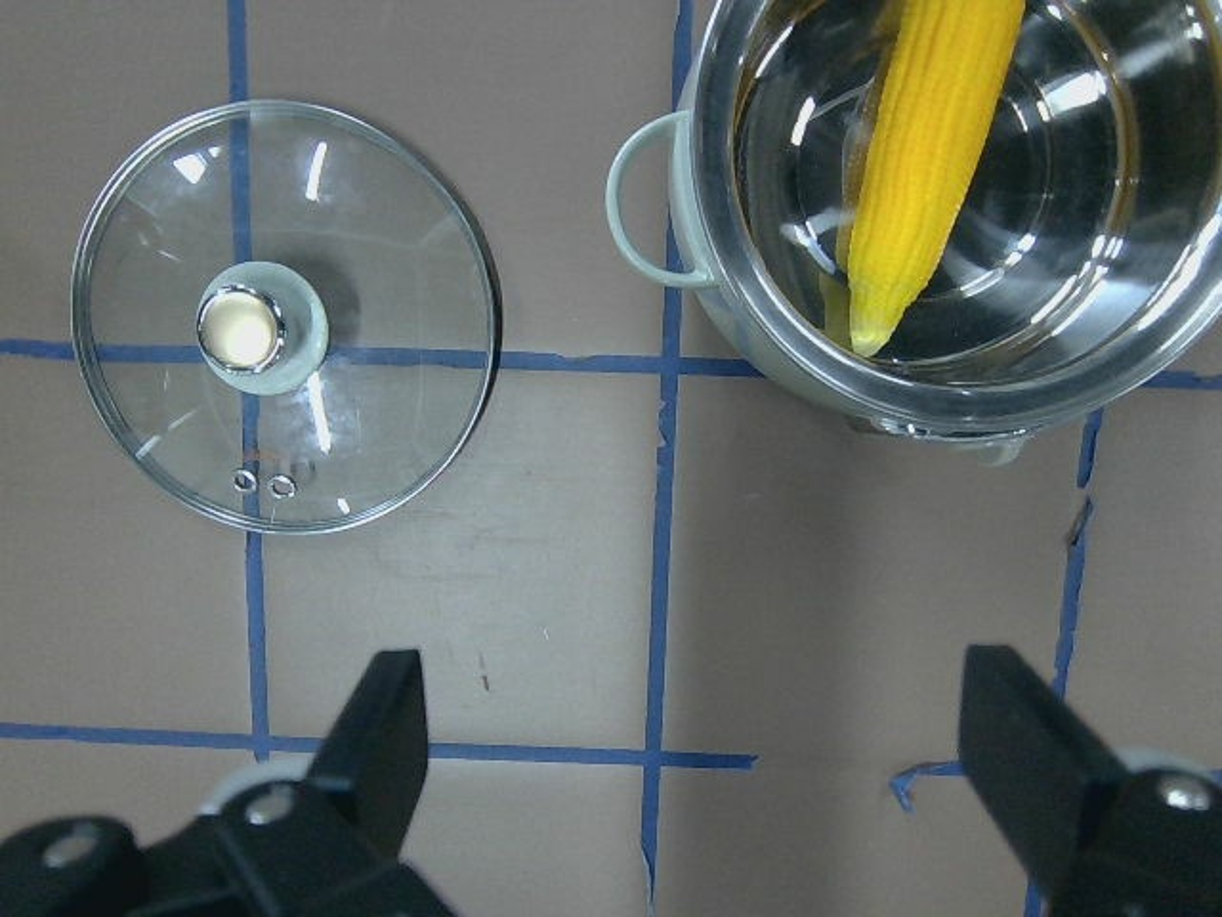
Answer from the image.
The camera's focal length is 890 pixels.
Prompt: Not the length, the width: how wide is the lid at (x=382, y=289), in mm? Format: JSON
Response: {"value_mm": 238}

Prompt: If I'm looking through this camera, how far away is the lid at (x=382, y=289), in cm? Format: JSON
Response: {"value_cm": 49.6}

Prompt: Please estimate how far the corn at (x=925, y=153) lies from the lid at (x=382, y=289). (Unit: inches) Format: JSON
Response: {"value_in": 11.4}

